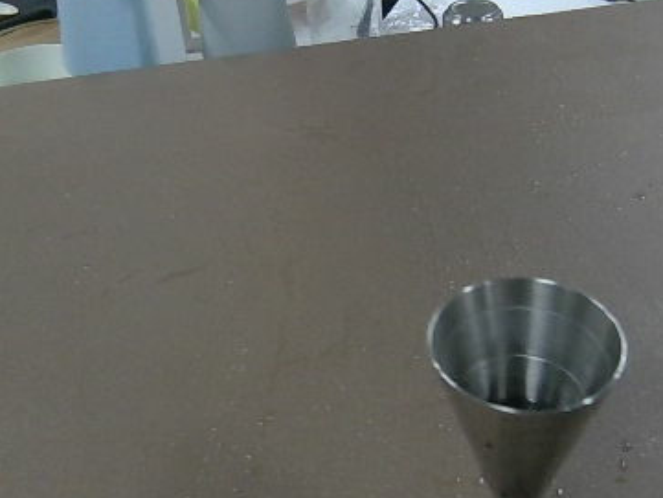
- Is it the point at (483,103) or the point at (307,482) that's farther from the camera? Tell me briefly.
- It would be the point at (483,103).
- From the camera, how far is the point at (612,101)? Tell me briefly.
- The camera is 527 millimetres from the point at (612,101).
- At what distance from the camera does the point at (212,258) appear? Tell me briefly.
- Roughly 431 millimetres from the viewpoint.
